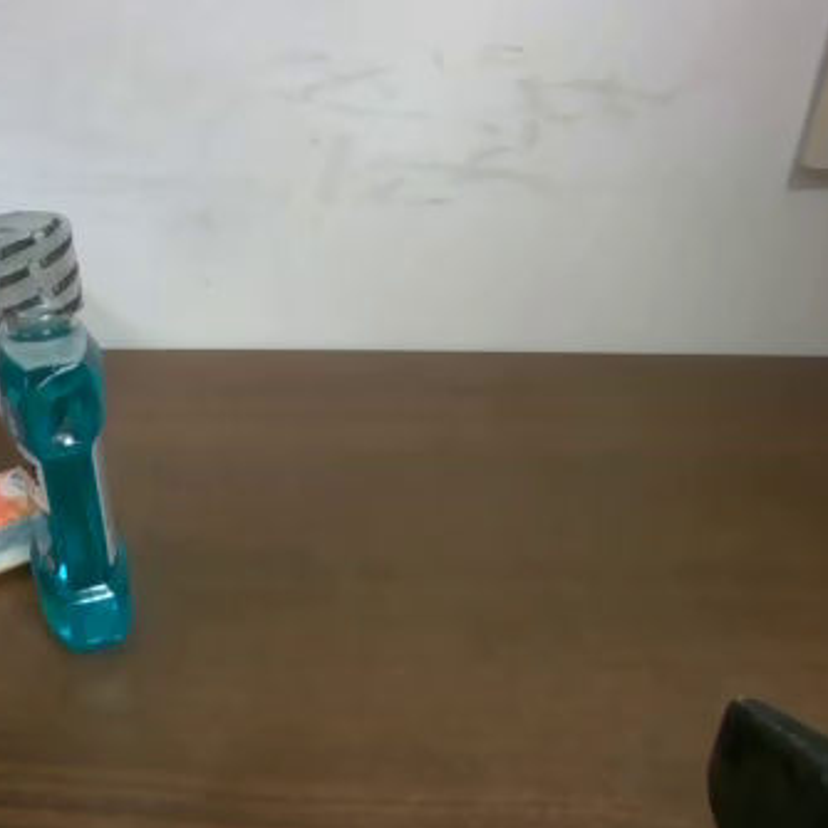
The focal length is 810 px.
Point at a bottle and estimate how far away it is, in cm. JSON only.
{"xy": [45, 358], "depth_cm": 27.9}
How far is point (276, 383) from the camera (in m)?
0.578
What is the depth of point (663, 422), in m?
0.526
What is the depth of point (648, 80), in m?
0.528
